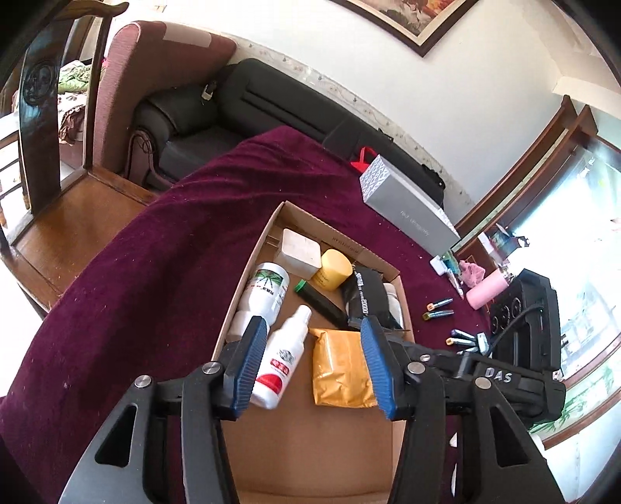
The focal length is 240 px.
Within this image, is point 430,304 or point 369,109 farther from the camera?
point 369,109

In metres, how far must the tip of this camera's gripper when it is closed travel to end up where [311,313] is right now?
0.110

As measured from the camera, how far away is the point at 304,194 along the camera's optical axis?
396 millimetres

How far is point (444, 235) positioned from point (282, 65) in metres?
1.546

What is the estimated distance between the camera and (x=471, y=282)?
67.2cm

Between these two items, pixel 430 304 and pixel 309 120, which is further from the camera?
pixel 309 120

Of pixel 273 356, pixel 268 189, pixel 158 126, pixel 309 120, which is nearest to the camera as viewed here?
pixel 273 356

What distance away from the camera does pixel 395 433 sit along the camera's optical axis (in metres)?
0.193

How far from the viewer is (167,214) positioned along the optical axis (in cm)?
20.1

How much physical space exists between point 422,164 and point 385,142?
37.7cm

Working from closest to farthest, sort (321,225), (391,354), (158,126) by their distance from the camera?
(391,354) → (321,225) → (158,126)

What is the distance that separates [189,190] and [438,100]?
71.61 inches

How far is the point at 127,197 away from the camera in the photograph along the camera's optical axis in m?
0.470

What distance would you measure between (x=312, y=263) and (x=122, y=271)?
0.613 ft

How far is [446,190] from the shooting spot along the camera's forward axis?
170.5 centimetres

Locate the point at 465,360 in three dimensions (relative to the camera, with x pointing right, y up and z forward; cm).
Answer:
(9.3, -5.9, 11.3)

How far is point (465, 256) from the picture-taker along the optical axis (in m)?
1.458

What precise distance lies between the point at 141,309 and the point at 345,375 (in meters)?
0.168

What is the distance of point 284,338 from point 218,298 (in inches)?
2.63

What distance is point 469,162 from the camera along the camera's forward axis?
149.7cm

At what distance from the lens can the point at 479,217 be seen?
1519mm

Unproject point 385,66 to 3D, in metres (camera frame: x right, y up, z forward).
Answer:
(0.507, 1.338, 1.160)

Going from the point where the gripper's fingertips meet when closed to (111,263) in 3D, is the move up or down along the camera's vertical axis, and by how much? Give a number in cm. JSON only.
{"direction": "up", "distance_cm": 3.4}

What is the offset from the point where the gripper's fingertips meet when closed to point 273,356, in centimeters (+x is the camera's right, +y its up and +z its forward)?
(-2.7, -3.2, 2.8)

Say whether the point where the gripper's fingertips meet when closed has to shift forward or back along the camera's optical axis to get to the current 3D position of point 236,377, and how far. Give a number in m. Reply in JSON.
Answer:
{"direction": "back", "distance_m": 0.057}

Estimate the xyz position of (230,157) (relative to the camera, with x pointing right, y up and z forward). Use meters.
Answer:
(-0.125, 0.162, 0.328)

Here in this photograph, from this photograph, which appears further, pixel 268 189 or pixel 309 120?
pixel 309 120
